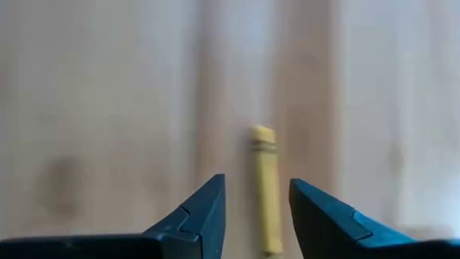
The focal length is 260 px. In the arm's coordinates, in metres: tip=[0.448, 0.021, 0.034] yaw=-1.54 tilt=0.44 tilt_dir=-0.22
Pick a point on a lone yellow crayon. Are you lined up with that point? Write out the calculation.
Lone yellow crayon: pixel (265, 195)
Where the gripper would land: (251, 179)
Error right in the picture ≈ 0.008 m
Error up in the picture ≈ -0.009 m
Picture right, in the arm's axes = (cos(yaw), sin(yaw)) = (cos(-1.54), sin(-1.54)) = (0.031, -1.000)
Picture up, in the arm's axes = (-sin(yaw), cos(yaw)) = (1.000, 0.031)
Move = error right × picture right + error up × picture up = 0.008 × (0.031, -1.000) + (-0.009) × (1.000, 0.031) = (-0.009, -0.008) m
Target = tip + move = (0.448, 0.021) + (-0.009, -0.008) = (0.439, 0.013) m
Distance to move = √((-0.009)² + (-0.008)²) = 0.012 m
Lined up (within 0.02 m)? 0.012 < 0.02, so yes
